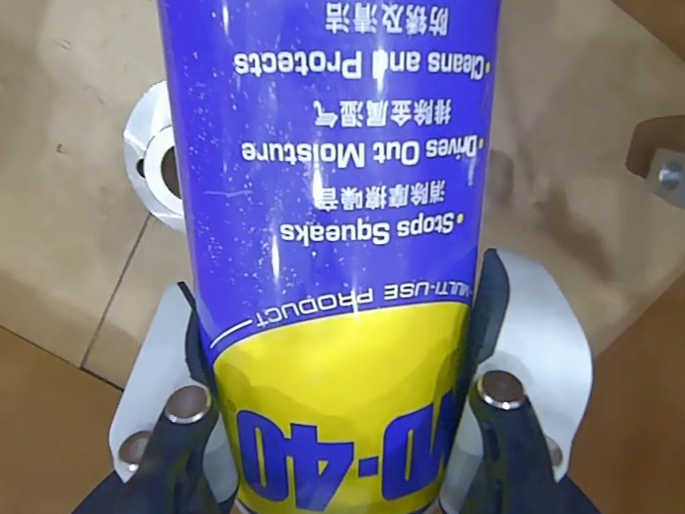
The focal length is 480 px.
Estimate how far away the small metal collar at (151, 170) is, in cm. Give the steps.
Physical size: about 4.1 cm
Edge pixels: (142, 97), (158, 219)
Size in the image = sqrt((158 - 142)^2 + (219 - 97)^2) = 123 px
Distance = focal length * physical size / size in the image = 480 * 4.1 / 123 = 16.0 cm
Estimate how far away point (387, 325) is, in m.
0.086
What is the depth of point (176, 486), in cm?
7.3
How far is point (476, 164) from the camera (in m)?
0.088
